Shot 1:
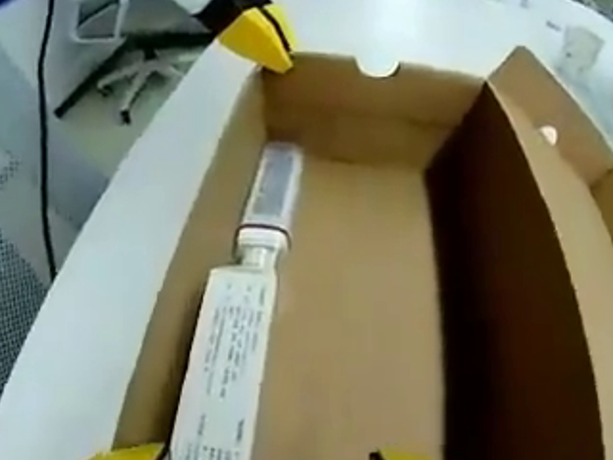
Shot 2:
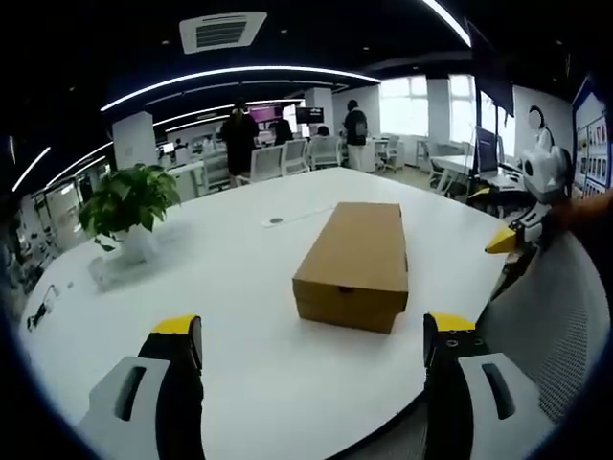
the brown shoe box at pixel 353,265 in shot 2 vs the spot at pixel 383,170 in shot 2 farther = the spot at pixel 383,170 in shot 2
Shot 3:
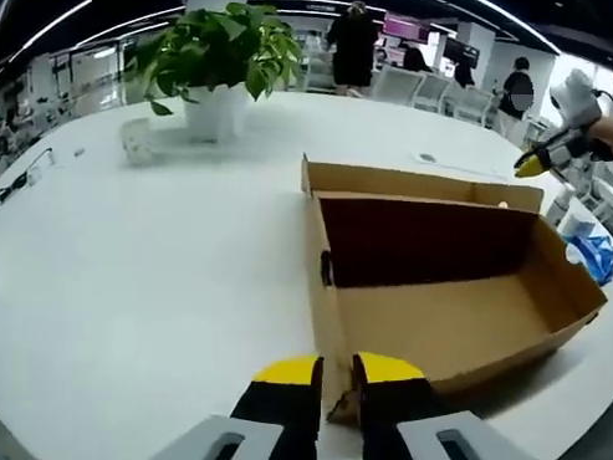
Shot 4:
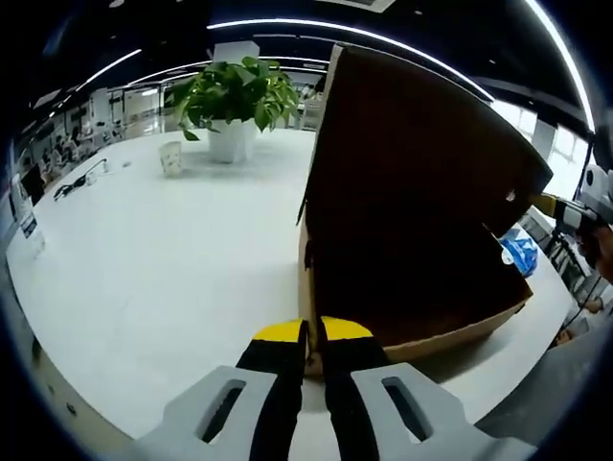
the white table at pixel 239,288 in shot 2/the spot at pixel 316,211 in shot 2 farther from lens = the spot at pixel 316,211 in shot 2
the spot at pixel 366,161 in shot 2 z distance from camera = 157.8 in
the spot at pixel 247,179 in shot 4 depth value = 17.3 in
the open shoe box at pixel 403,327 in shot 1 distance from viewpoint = 8.6 in
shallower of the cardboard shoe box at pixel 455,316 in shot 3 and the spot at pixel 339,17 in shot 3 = the cardboard shoe box at pixel 455,316 in shot 3
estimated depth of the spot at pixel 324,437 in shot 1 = 6.9 in
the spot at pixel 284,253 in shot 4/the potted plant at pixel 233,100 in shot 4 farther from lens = the potted plant at pixel 233,100 in shot 4
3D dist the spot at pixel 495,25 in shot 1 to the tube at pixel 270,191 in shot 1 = 25.2 in
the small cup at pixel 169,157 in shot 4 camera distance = 15.5 in
